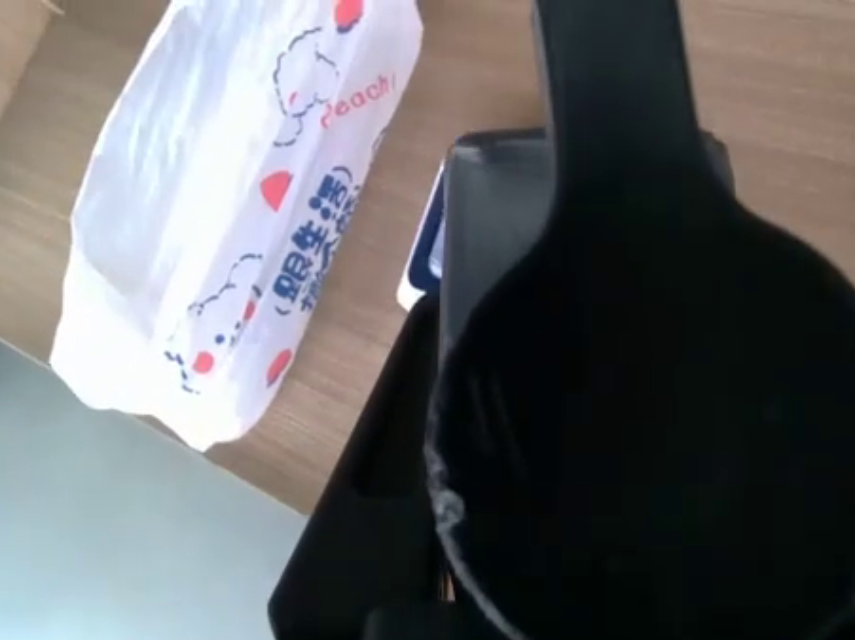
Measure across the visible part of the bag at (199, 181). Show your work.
Actual span ≈ 18.9 cm
Opposite edges: (99, 140), (340, 239)
Apparent span = √((340 − 99)² + (239 − 140)²) = 261 px
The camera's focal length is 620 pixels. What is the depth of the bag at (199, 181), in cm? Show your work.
Distance = focal length × actual span ÷ apparent span = 620 × 18.9 ÷ 261 = 44.9 cm
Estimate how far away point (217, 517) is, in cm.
126.3
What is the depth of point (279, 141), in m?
0.387
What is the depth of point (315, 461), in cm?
45.0
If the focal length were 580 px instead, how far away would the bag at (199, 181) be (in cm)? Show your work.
Distance = focal length × actual span ÷ apparent span = 580 × 18.9 ÷ 261 = 42.0 cm
